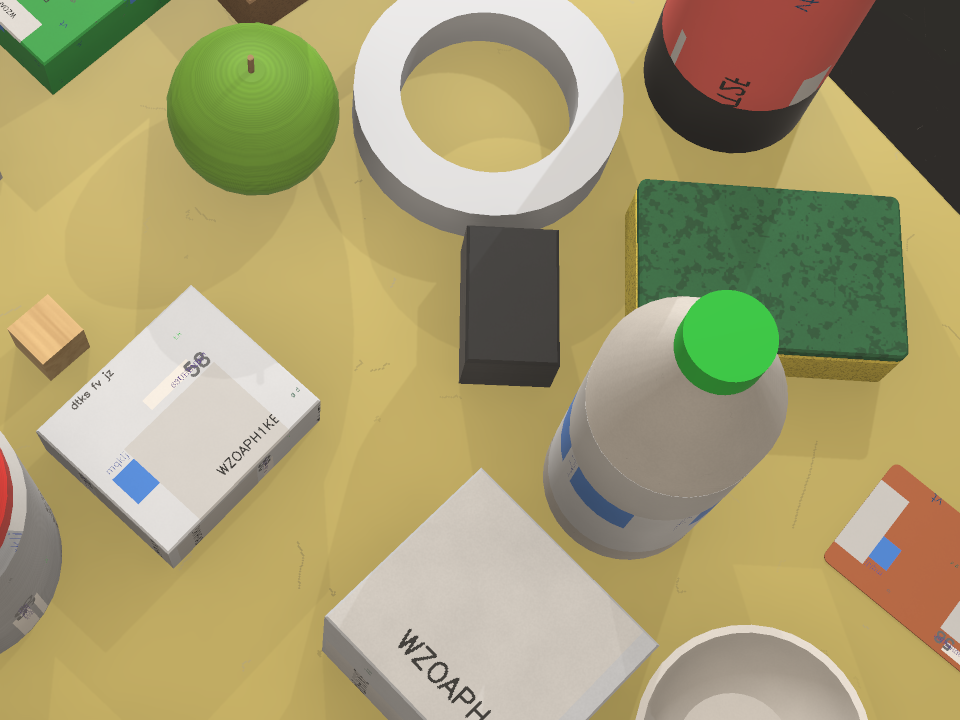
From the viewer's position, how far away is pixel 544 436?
0.65 metres

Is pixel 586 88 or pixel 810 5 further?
pixel 586 88

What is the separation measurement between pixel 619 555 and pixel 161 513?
0.18 meters

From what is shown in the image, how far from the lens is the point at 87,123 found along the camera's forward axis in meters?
0.68

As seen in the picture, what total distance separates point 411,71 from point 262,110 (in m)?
0.10

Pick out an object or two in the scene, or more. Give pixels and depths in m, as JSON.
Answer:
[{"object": "bottle", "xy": [666, 422], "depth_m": 0.512}]

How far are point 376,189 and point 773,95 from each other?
17.1 centimetres

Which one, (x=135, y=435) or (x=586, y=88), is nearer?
(x=135, y=435)

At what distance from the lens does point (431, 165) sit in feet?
2.17

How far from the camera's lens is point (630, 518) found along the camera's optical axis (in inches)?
22.78

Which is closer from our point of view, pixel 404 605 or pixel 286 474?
pixel 404 605

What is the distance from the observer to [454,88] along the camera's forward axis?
0.70 m

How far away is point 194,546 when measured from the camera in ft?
2.04

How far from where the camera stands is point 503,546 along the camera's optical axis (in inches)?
21.88

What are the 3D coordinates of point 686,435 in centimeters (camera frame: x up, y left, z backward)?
(-2.4, -6.6, -51.2)

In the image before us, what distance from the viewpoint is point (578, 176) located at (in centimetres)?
66.6

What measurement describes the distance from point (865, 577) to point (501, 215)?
0.686ft

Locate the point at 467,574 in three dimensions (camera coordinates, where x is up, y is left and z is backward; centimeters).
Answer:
(-7.4, 0.4, -55.1)
